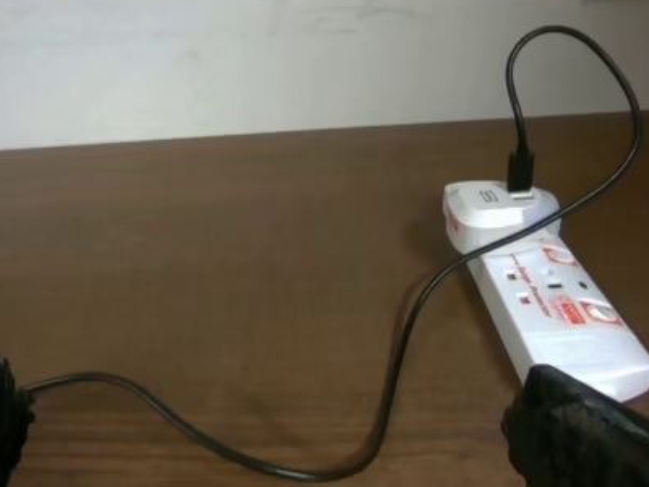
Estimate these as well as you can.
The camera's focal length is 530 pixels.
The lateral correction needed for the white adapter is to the right.
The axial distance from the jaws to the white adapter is 0.161m.
